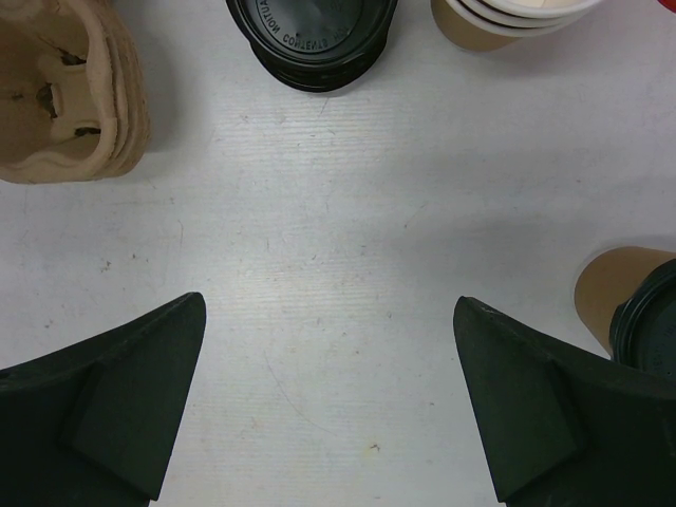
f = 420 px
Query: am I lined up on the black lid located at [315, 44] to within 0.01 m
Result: no
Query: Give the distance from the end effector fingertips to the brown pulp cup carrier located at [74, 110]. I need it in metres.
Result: 0.238 m
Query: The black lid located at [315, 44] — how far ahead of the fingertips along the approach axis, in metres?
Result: 0.153 m
